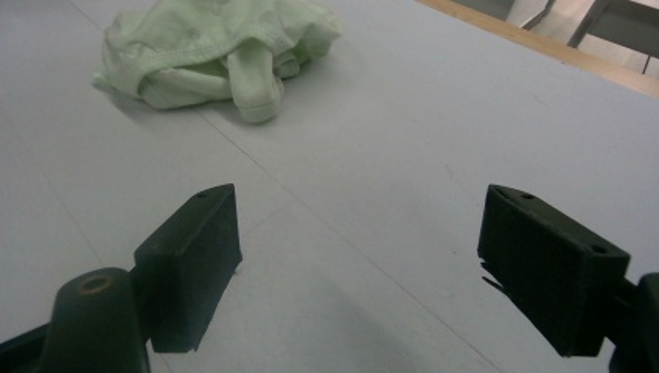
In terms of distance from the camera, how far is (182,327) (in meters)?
0.068

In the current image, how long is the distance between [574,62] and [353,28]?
243mm

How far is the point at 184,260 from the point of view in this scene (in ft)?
0.218

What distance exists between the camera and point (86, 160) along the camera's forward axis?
0.628 feet

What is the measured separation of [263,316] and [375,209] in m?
0.081

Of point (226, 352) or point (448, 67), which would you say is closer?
point (226, 352)

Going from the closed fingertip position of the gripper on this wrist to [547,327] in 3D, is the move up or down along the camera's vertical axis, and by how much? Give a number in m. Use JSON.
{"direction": "down", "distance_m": 0.024}

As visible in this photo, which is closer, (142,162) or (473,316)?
(473,316)

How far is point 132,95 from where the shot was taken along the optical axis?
8.51 inches

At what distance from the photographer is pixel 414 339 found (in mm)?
144

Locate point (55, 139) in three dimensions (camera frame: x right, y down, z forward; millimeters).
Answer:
(-163, -29, 200)

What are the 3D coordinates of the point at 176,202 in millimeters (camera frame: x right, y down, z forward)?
(-81, 8, 179)

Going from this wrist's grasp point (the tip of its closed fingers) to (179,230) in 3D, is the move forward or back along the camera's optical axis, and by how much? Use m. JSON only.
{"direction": "back", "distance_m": 0.040}

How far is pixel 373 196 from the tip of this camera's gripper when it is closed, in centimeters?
8.3

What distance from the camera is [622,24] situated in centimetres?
126.4

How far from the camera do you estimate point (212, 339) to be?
13.7 cm

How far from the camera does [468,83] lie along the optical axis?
0.926ft

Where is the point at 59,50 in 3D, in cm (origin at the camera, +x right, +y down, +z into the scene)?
(-20.9, -10.7, 26.0)

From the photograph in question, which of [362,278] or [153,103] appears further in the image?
[153,103]

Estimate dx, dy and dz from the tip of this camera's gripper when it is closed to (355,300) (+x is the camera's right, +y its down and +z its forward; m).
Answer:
(0.003, 0.043, 0.041)

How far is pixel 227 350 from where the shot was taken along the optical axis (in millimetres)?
135

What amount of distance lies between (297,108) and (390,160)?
77 millimetres

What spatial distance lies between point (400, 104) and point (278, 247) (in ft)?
0.487

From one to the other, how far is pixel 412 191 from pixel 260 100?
10.9 cm

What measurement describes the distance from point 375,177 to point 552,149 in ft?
0.444

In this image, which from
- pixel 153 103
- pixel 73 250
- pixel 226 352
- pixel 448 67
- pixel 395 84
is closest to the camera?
pixel 226 352

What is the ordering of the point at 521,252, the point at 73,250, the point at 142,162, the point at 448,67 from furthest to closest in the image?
the point at 448,67
the point at 142,162
the point at 73,250
the point at 521,252
